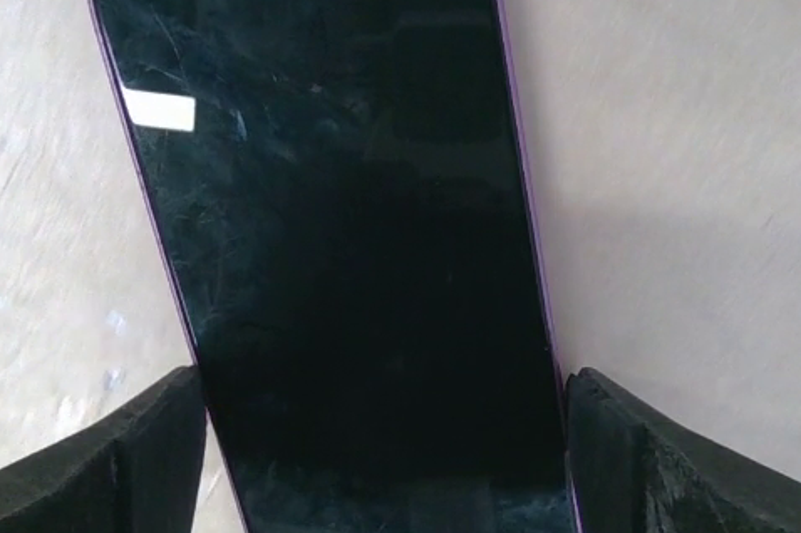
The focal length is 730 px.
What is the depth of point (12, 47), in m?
0.14
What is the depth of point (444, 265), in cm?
13.7
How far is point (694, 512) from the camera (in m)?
0.09
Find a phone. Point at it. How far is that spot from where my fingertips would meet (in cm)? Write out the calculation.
Where the fingertips would meet: pixel (387, 383), depth ≈ 15.0 cm
Phone: pixel (300, 27), depth ≈ 12.5 cm
Ahead = object depth − fingertip depth = 12.5 − 15.0 = -2.5 cm
Right of the fingertips ≈ -1.5 cm
Down from the fingertips ≈ -6.4 cm
Straight-line distance = √(ahead² + right² + down²) = √((-2.5)² + (-1.5)² + (-6.4)²) = 7.0 cm
